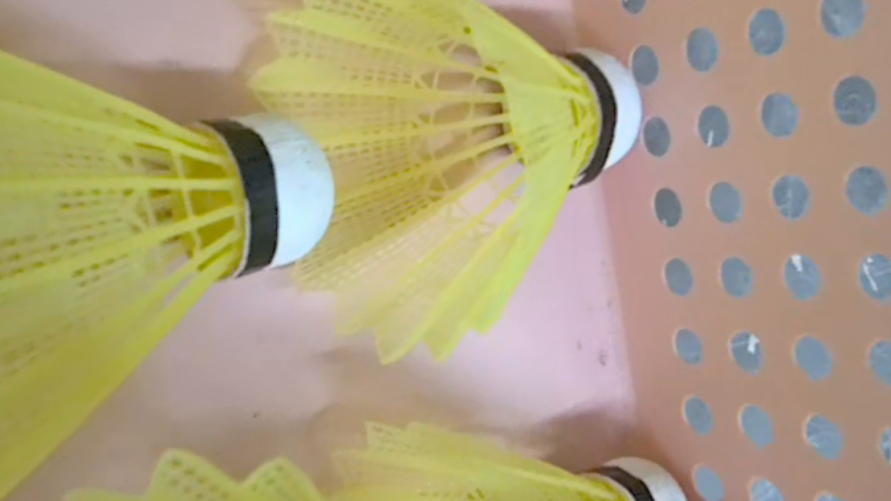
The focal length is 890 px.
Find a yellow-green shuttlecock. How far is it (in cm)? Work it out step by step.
Location: (466, 122)
Opposite edges: (341, 325), (486, 6)
Span in the image = sqrt((486 - 341)**2 + (325 - 6)**2) = 350 px
Physical span ~ 6.5 cm
Distance = focal length * physical span / span in the image = 890 * 6.5 / 350 = 16.5 cm
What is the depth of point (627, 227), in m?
0.207
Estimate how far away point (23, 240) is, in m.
0.112
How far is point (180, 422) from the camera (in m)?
0.163
